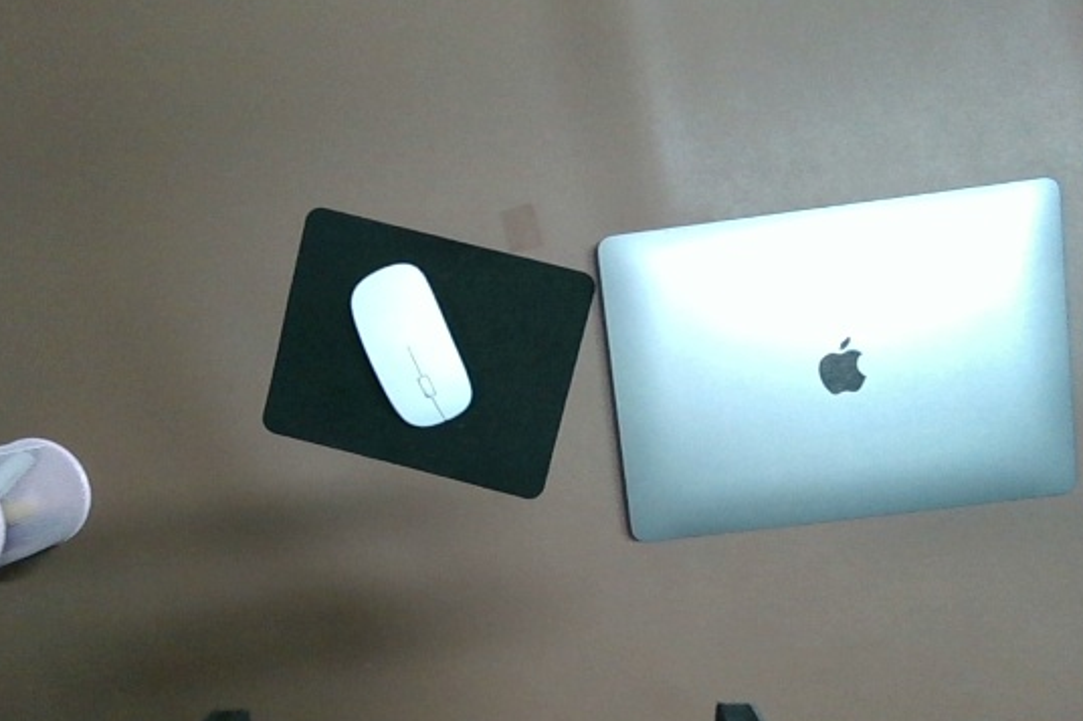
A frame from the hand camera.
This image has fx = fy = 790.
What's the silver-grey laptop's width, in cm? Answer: 20.8 cm.
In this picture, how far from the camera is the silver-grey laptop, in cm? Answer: 52.4 cm.
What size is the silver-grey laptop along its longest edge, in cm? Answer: 30.2 cm.
